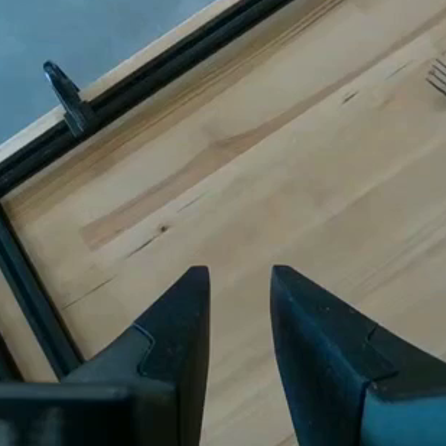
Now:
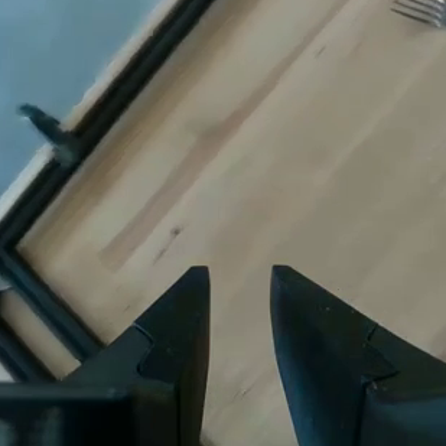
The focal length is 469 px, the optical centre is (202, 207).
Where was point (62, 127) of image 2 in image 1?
[81, 95]
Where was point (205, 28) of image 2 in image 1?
[247, 42]
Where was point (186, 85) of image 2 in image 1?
[213, 91]
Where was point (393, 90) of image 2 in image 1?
[407, 153]
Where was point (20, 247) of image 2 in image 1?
[5, 200]
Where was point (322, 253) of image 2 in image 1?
hidden
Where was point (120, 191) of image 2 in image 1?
[120, 173]
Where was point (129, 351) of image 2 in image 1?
on the gripper
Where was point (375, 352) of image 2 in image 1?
on the gripper
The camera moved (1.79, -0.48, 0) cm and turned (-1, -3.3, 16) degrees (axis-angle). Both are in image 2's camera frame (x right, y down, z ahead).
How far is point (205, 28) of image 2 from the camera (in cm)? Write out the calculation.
Match in image 1: (247, 42)
Lens distortion: small
With the camera's turn undone = (247, 42) rotated by (1, 3.3, -16) degrees = (225, 22)
Shift in x = 225 - 205 = 20 px
Pixels from centre = 225 - 202 = 23 px
Depth = (focal length * move right - pixels from centre * move ahead) / shift = (469 * 1.79 - 23 * 0) / 20 = (839.51 - 0) / 20 = 839.51 / 20 = 42.0 cm
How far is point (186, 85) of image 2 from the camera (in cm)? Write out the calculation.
Match in image 1: (213, 91)
Lens distortion: small
With the camera's turn undone = (213, 91) rotated by (1, 3.3, -16) degrees = (206, 80)
Shift in x = 206 - 186 = 20 px
Pixels from centre = 206 - 202 = 4 px
Depth = (focal length * move right - pixels from centre * move ahead) / shift = (469 * 1.79 - 4 * 0) / 20 = (839.51 - 0) / 20 = 839.51 / 20 = 42.0 cm
